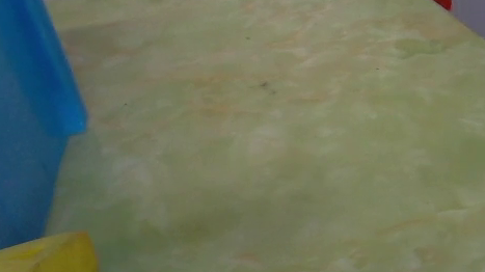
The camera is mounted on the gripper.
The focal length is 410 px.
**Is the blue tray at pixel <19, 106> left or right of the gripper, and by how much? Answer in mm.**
127 mm left

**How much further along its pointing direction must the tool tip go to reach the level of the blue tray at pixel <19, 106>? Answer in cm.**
9.6 cm

